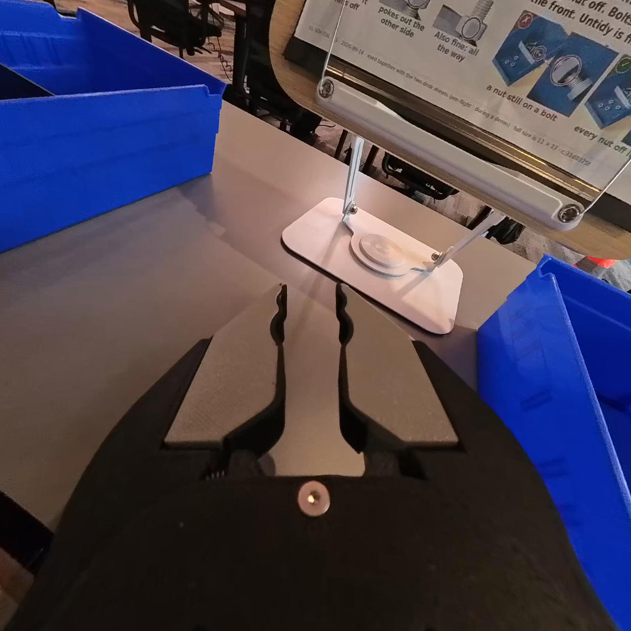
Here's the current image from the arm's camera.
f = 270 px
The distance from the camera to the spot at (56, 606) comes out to 41 mm.
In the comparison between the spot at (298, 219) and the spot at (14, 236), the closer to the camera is the spot at (14, 236).
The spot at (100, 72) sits 345 mm from the camera.
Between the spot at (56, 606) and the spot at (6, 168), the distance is 259 mm.
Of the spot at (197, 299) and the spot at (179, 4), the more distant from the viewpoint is the spot at (179, 4).
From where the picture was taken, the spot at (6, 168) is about 178 mm away.
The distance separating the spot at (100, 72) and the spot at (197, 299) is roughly 368 mm.
